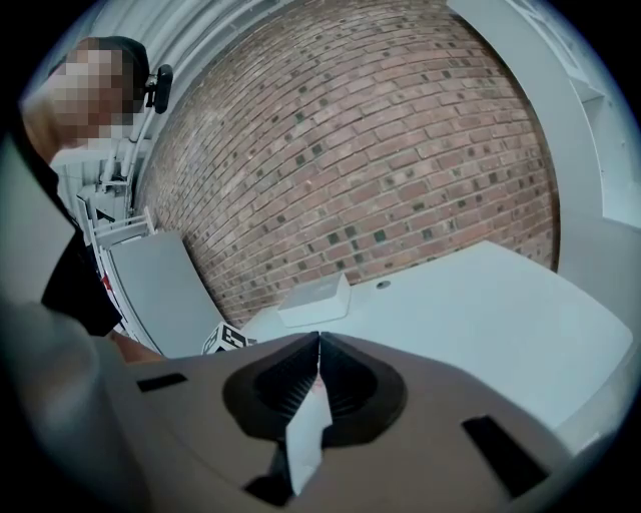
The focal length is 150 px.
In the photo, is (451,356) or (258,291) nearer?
(451,356)

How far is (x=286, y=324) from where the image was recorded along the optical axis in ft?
1.79

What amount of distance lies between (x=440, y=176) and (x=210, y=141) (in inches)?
44.84

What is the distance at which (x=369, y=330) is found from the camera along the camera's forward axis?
37.5cm

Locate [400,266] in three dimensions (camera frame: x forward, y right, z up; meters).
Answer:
(0.580, 0.314, -0.030)

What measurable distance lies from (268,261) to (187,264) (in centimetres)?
67.3

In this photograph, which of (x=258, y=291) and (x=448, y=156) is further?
(x=258, y=291)

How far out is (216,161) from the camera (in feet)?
2.10

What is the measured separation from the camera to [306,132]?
497 millimetres

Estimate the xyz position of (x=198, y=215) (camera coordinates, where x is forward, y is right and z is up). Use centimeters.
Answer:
(79.9, -81.2, 27.9)

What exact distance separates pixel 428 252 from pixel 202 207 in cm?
122.9

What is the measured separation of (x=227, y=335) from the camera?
21.6 centimetres

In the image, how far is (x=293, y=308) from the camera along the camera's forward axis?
0.51 meters

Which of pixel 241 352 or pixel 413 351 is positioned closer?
pixel 241 352

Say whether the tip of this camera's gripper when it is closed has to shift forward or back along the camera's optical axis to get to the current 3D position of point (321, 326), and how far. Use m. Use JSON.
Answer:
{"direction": "forward", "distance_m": 0.378}

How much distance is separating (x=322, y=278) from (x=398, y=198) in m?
0.46

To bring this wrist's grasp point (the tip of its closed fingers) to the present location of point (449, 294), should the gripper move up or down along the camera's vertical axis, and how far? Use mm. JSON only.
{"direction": "down", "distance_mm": 44}

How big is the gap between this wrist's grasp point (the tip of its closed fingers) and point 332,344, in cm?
2.1

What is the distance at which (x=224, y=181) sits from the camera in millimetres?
667

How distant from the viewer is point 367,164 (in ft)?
1.60

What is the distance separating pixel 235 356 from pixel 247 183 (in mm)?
775

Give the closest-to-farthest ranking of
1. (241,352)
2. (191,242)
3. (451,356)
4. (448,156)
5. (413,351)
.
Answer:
(241,352)
(451,356)
(413,351)
(448,156)
(191,242)

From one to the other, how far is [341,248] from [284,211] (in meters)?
0.29

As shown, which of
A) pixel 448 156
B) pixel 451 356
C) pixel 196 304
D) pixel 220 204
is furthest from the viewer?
pixel 196 304

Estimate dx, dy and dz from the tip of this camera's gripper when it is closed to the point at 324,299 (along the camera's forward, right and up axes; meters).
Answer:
(0.369, 0.008, -0.077)

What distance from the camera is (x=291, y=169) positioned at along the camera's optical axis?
56.5cm

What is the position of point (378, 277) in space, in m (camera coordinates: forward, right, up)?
(0.621, 0.233, -0.079)
